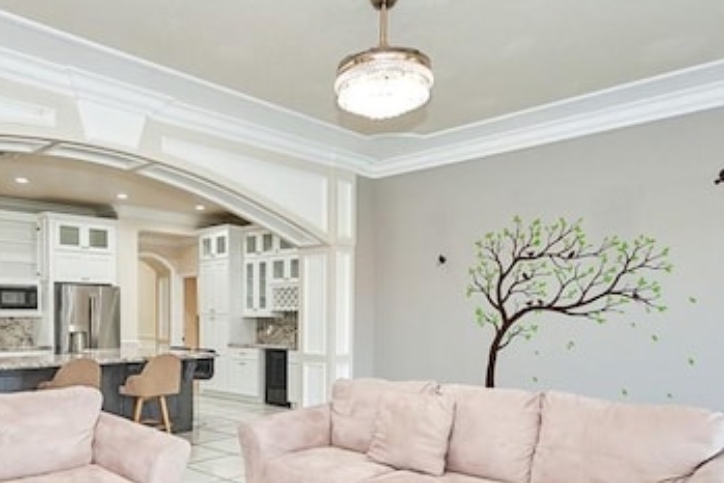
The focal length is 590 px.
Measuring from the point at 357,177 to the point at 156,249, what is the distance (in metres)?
5.52

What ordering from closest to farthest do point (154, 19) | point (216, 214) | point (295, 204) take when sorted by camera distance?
point (154, 19)
point (295, 204)
point (216, 214)

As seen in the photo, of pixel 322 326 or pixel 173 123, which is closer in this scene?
pixel 173 123

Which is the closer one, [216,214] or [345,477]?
[345,477]

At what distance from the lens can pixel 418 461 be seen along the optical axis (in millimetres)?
3113

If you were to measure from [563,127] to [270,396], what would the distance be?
5.01 metres

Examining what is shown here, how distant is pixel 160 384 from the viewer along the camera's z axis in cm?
540

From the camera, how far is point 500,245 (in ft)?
19.0

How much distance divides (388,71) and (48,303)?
6195 millimetres

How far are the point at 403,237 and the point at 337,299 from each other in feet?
3.23

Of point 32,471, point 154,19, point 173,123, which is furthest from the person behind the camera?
point 173,123

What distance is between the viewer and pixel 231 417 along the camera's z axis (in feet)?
23.2

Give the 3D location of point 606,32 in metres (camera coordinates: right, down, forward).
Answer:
(1.37, -1.18, 4.00)

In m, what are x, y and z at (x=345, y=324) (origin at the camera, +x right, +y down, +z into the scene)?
(-0.20, 0.86, 6.03)

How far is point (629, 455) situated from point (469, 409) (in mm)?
772

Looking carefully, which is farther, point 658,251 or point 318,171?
point 318,171

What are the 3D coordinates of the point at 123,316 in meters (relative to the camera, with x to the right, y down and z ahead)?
(-3.45, 1.06, 8.04)

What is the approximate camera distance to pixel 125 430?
2.92 meters

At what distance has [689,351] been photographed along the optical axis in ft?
16.0

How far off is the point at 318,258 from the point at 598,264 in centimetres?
248

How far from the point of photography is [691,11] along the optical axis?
12.6ft

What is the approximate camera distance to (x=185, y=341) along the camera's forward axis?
11.2 m

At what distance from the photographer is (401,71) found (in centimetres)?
286
